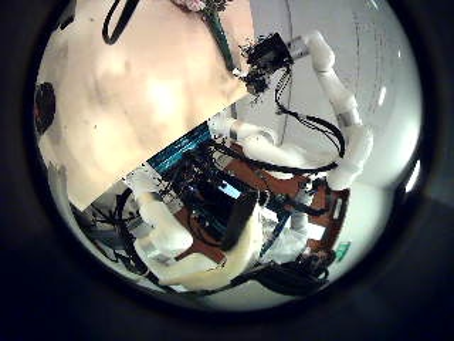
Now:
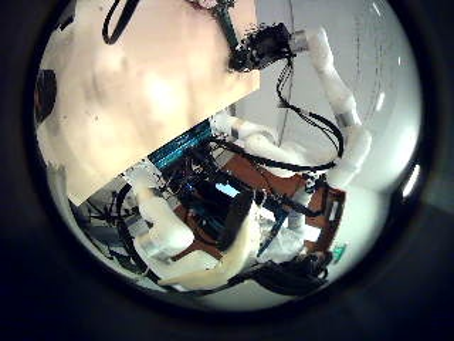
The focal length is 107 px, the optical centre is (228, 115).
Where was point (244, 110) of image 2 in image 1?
[244, 109]
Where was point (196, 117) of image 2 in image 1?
[194, 119]
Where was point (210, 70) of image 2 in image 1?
[207, 72]
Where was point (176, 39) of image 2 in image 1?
[171, 42]
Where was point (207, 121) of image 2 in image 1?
[206, 124]
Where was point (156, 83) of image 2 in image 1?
[153, 87]
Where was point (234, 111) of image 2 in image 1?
[234, 111]
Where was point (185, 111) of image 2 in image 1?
[184, 114]
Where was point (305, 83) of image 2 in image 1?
[305, 81]
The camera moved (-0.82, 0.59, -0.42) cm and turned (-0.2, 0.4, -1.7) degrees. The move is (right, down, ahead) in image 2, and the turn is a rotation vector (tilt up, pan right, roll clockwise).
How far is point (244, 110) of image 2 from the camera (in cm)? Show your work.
In image 1: (244, 109)
Lens distortion: small
Corrected for the turn = (244, 109) rotated by (0.2, -0.4, 1.7) degrees = (243, 109)
Shift in x = 243 − 244 = -1 px, too small to triangulate
Depth ≈ 157.4 cm
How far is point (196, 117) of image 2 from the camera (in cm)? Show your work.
In image 1: (194, 119)
Lens distortion: small
Corrected for the turn = (194, 119) rotated by (0.2, -0.4, 1.7) degrees = (193, 118)
Shift in x = 193 − 196 = -3 px, too small to triangulate
Depth ≈ 41.6 cm
